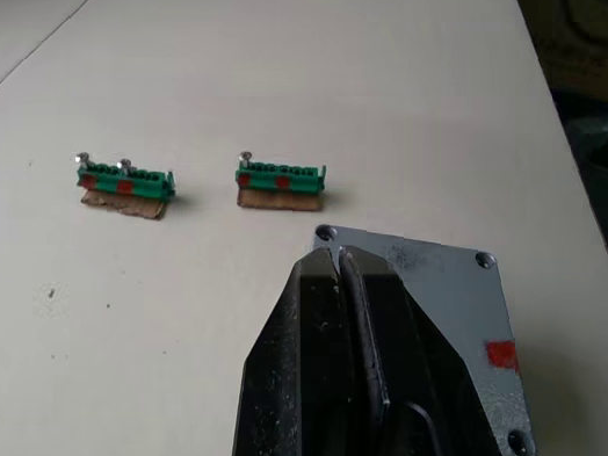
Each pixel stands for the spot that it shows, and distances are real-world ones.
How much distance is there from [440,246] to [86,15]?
32.6cm

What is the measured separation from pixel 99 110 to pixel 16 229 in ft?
0.317

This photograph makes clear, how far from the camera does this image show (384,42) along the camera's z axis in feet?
1.258

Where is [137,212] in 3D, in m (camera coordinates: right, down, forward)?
(-0.086, -0.008, 0.235)

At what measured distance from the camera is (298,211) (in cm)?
25.5

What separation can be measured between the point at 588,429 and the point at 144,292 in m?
0.205

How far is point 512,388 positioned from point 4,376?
0.611 ft

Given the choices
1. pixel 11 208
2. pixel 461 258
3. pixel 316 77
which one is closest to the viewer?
pixel 461 258

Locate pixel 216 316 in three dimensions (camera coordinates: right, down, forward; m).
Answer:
(-0.040, 0.040, 0.208)

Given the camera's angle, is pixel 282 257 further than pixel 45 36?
No

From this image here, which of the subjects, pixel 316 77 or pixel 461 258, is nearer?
pixel 461 258

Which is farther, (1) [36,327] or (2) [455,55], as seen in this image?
(2) [455,55]

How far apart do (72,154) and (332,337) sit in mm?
240

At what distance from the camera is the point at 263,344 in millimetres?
68

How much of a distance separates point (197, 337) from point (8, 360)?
0.075 metres

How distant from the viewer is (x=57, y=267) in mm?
210

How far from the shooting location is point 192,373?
19.0 cm

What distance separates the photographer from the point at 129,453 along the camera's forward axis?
0.168 meters

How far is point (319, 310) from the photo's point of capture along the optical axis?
0.070 metres

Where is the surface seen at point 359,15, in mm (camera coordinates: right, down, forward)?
(49, -189, 407)

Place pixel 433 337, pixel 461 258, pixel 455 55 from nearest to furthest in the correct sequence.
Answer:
pixel 433 337
pixel 461 258
pixel 455 55

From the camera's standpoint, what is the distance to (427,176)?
287mm

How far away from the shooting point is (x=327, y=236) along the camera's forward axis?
0.585 feet
